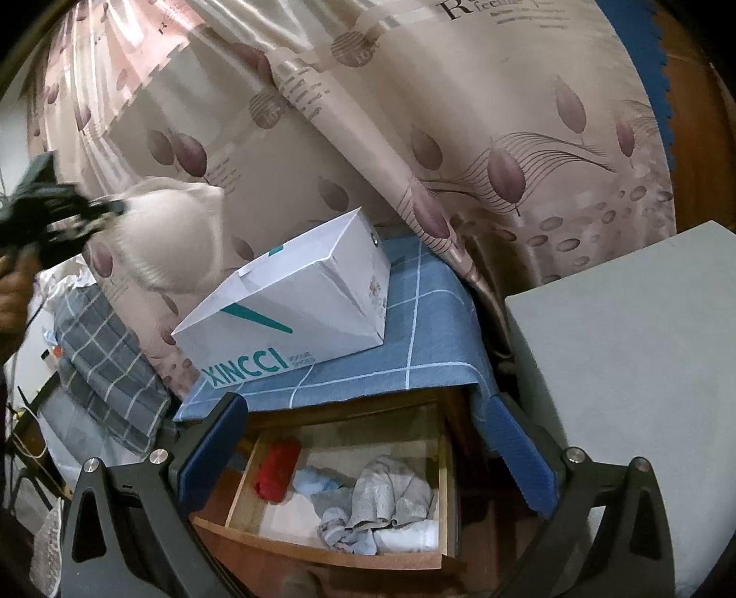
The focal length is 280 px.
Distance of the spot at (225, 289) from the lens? 49.4cm
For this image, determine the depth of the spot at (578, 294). 26.0cm
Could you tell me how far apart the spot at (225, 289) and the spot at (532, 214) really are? 56.0cm
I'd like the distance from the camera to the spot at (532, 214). 38.0cm
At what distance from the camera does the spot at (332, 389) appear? 27.6cm
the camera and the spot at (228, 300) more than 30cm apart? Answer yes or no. yes
